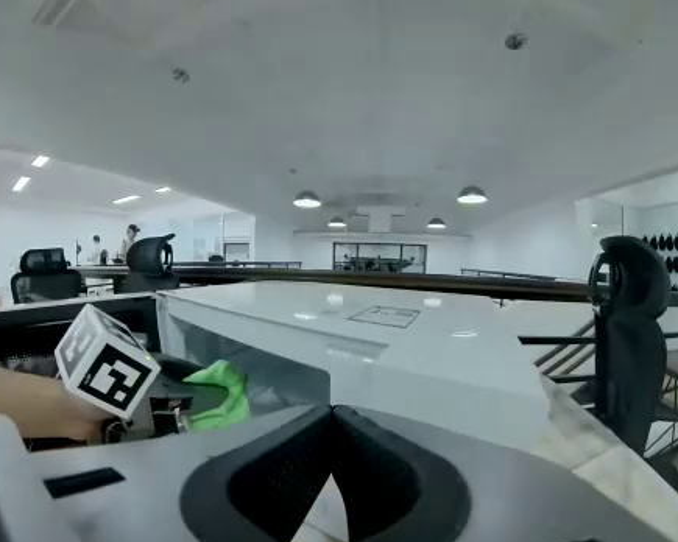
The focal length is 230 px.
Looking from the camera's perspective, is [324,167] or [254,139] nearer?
[254,139]

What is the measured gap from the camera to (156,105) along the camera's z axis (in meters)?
2.10

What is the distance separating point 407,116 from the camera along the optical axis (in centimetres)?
346.7

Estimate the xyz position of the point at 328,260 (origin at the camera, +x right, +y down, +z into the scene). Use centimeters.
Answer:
(-36.2, -34.5, 785.3)

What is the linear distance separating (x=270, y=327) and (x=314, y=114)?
162.53 inches

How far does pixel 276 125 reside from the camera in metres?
3.47

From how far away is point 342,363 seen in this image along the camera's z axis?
0.15 m

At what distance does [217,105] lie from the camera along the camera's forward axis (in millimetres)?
2630

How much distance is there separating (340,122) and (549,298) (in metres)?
4.01

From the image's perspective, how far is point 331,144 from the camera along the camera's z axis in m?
4.20

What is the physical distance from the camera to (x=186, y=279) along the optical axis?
0.98 metres

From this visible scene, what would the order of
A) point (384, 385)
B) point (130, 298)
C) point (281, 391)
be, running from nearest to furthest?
point (384, 385) < point (130, 298) < point (281, 391)

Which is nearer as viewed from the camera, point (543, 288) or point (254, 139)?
point (543, 288)

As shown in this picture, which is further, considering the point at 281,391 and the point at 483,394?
the point at 281,391

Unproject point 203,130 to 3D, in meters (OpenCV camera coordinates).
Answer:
(-1.967, -2.121, 2.939)

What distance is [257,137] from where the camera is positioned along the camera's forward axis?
361.0 cm

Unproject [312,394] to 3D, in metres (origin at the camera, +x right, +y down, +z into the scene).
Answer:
(-0.050, 0.238, 0.415)

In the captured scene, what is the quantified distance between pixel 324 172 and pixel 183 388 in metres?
5.42

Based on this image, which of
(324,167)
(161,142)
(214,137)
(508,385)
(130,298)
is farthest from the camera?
(324,167)

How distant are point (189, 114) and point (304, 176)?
9.521 ft

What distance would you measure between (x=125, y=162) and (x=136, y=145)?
0.37 meters

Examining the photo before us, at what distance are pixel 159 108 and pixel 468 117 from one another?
14.422ft

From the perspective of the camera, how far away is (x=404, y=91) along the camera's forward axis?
296.8 centimetres
